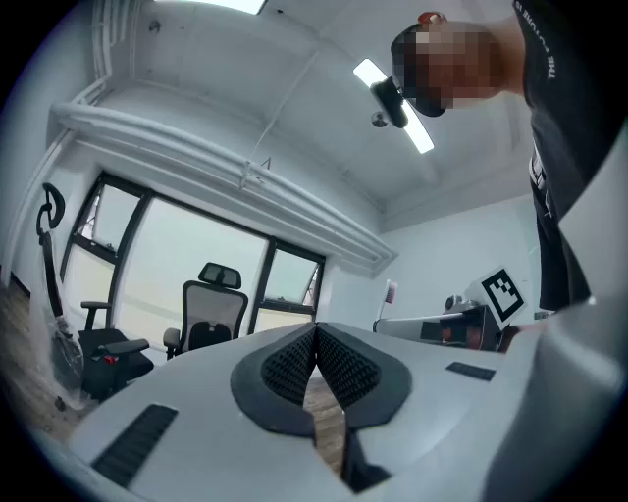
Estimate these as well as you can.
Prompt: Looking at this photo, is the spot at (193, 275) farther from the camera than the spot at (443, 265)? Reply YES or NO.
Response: NO.

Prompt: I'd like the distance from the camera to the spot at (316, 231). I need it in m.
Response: 2.10 metres.

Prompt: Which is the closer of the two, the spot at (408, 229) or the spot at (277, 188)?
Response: The spot at (277, 188).

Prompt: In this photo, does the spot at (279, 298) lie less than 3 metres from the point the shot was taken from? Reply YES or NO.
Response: YES.

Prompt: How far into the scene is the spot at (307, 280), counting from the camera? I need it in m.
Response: 2.39 metres.

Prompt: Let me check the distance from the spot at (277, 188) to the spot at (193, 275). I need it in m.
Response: 1.40 metres.

